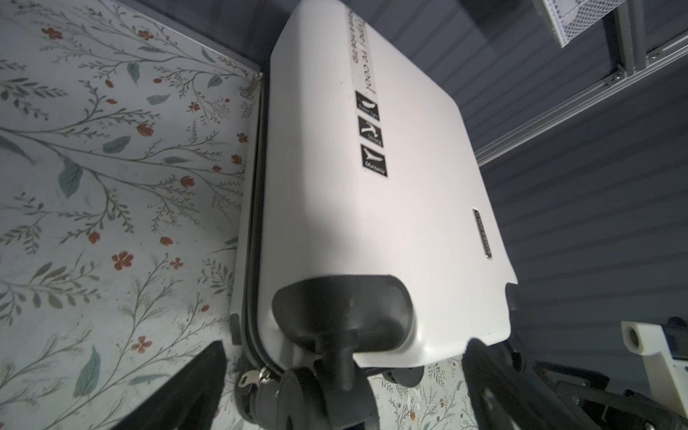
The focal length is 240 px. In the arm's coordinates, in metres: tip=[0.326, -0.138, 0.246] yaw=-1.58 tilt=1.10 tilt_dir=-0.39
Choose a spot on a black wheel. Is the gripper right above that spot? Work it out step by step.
Black wheel: at (407, 377)
Spot straight below the gripper: (212, 359)
Error right in the image ≈ 0.271 m
Error up in the image ≈ -0.024 m
Image right, in the arm's axes = (cos(yaw), sin(yaw)) = (cos(-1.58), sin(-1.58)) = (-0.009, -1.000)
Image up, in the arm's axes = (-sin(yaw), cos(yaw)) = (1.000, -0.009)
Move = error right · image right + error up · image up = 0.271 · (-0.009, -1.000) + (-0.024) · (1.000, -0.009) = (-0.026, -0.271) m
Goal = tip + move = (0.326, -0.138) + (-0.026, -0.271) = (0.300, -0.409) m
Length of the move = √((-0.026)² + (-0.271)²) = 0.272 m
Lined up (within 0.02 m)? 0.272 ≥ 0.02, so no
